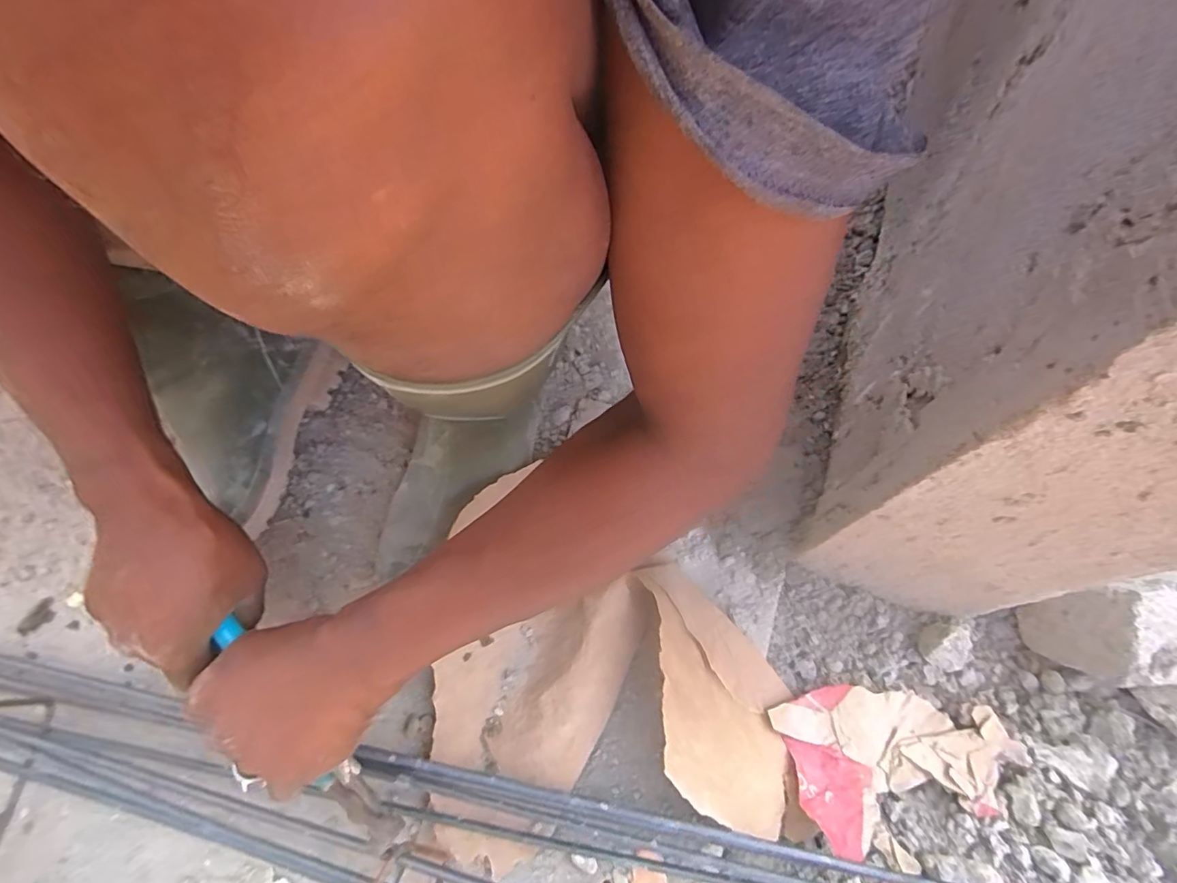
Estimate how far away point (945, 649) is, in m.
0.421
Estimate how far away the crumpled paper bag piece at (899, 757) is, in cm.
40.1
